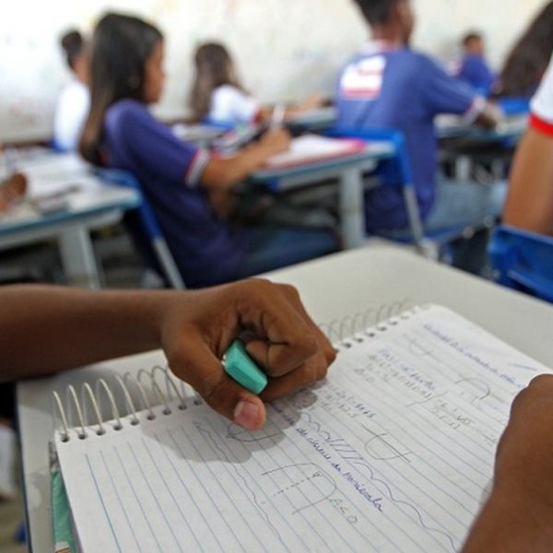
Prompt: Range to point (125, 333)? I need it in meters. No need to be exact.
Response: about 1.3 m

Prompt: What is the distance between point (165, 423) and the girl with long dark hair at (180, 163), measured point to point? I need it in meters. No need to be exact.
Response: about 1.4 m

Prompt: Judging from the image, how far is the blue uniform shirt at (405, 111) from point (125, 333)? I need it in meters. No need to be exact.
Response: about 1.8 m

